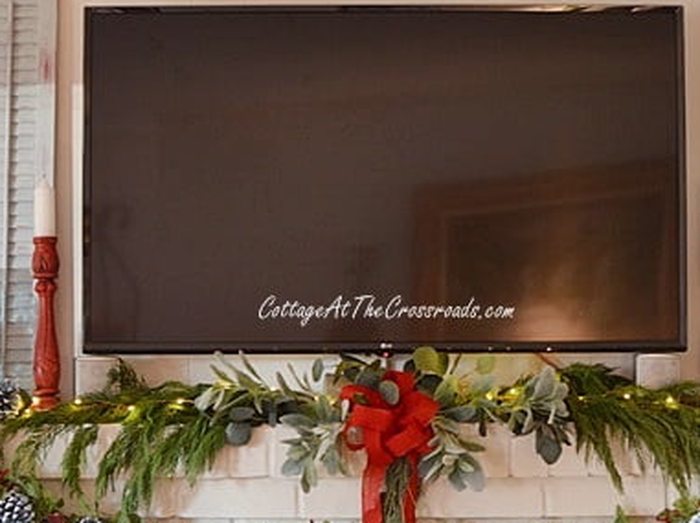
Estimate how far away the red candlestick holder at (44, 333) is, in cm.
182.3
